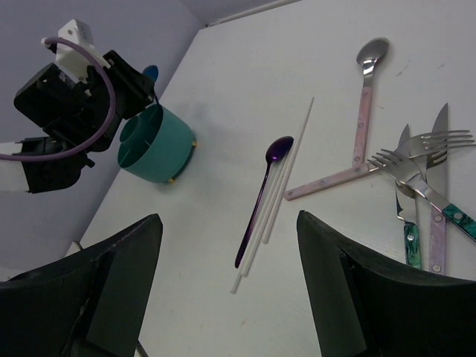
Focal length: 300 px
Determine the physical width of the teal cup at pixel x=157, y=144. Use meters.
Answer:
Something like 0.143 m.
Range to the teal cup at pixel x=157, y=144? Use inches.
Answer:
The camera is 20.7 in from the teal cup at pixel x=157, y=144.
